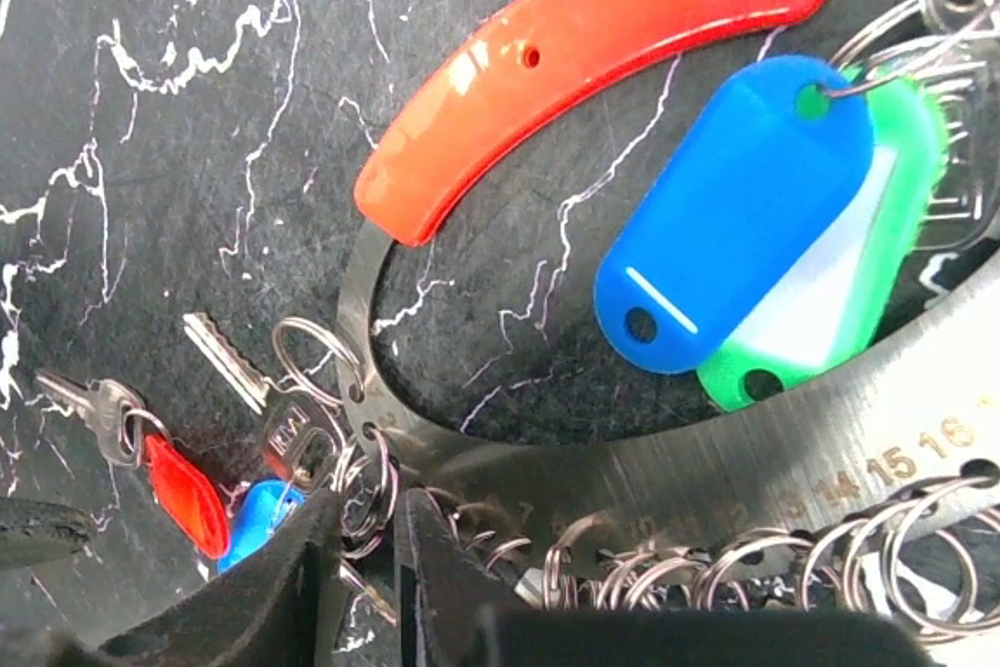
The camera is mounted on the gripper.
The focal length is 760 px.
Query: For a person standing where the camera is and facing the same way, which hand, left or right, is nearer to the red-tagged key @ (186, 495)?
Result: left
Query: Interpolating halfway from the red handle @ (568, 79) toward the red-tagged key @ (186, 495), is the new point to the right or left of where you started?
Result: left
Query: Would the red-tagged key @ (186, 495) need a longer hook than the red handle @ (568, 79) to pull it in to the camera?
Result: yes
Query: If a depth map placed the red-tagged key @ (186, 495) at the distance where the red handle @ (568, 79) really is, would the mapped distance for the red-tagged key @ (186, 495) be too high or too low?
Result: too low
